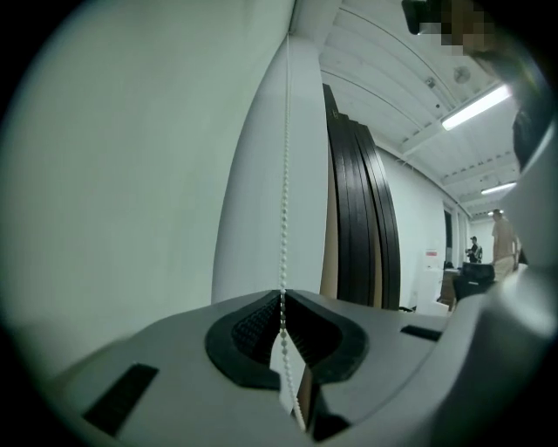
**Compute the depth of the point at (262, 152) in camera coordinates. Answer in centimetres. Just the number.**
26.3

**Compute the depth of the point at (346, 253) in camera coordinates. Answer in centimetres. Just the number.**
34.8

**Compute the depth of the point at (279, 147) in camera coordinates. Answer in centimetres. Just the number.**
27.1

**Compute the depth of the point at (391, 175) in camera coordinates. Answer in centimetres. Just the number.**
173.6

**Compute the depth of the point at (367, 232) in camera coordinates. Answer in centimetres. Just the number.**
47.7

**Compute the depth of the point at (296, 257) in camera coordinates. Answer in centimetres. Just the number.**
24.9

